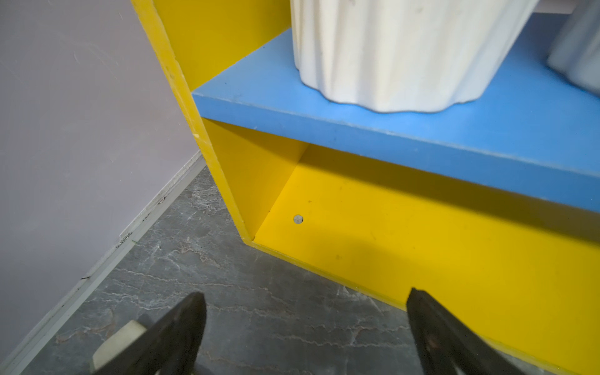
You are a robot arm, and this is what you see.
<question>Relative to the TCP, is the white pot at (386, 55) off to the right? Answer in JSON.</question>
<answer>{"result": true}</answer>
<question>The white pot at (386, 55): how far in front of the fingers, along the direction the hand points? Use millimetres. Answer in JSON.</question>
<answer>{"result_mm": 17}</answer>
